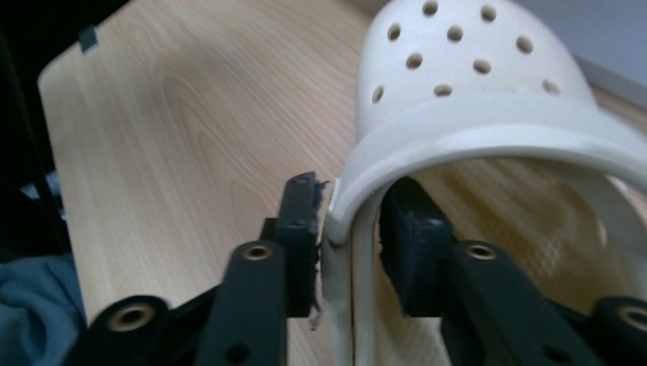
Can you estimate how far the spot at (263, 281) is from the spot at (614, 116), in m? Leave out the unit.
0.195

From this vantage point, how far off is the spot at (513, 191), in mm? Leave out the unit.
164

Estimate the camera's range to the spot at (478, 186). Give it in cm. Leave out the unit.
17.0

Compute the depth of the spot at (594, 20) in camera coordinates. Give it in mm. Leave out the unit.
179

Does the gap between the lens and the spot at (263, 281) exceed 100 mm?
no

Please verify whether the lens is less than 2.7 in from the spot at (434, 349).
no

